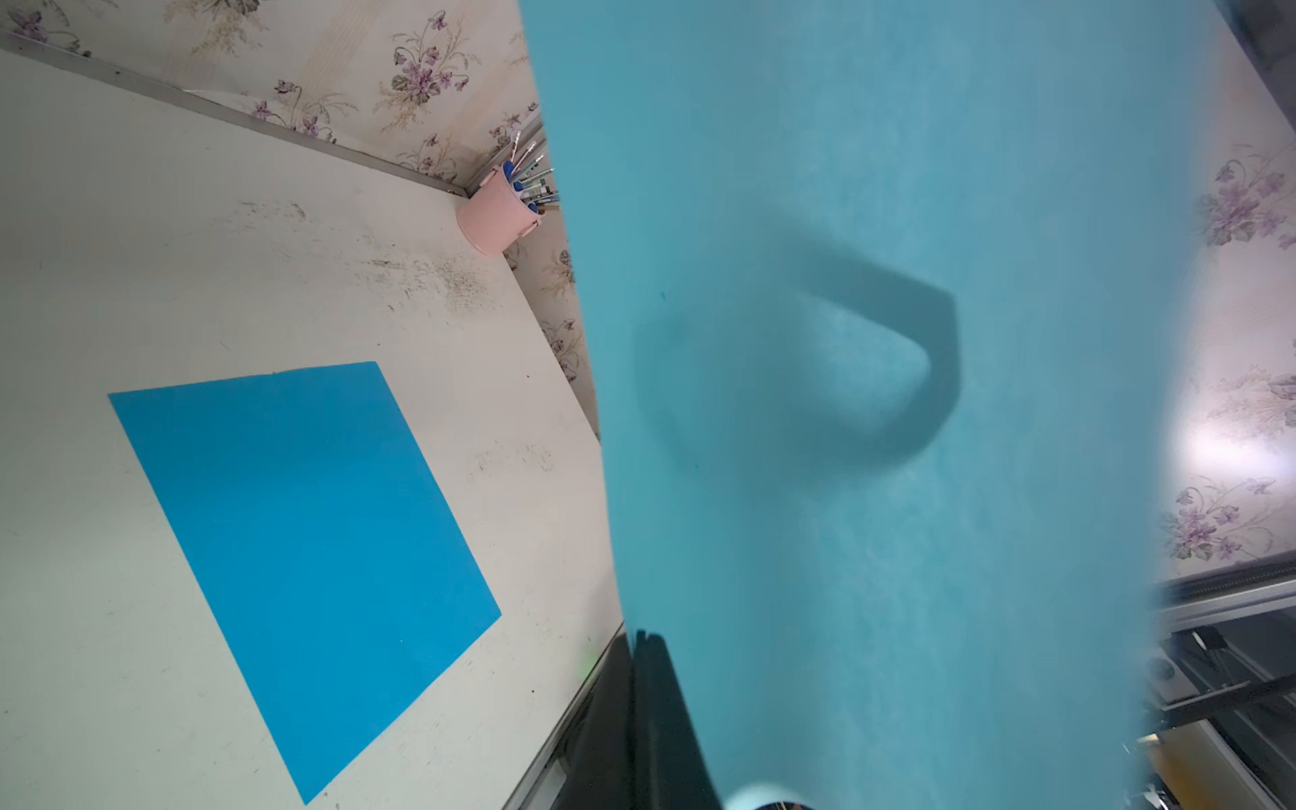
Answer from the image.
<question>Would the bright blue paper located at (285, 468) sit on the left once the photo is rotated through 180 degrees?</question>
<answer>No</answer>
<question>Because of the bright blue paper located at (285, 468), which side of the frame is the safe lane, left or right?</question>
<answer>Right</answer>
